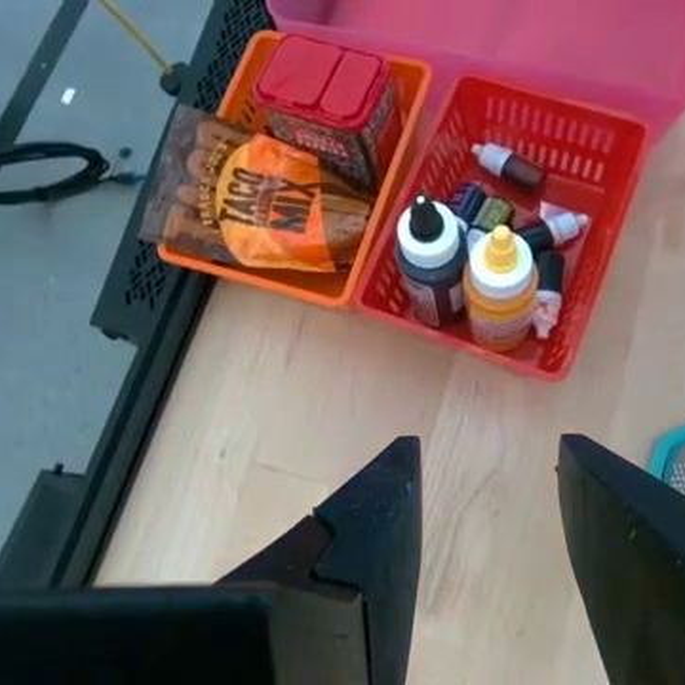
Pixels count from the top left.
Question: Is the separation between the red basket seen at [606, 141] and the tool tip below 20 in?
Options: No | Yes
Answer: Yes

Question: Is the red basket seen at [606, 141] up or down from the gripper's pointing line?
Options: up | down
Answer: up

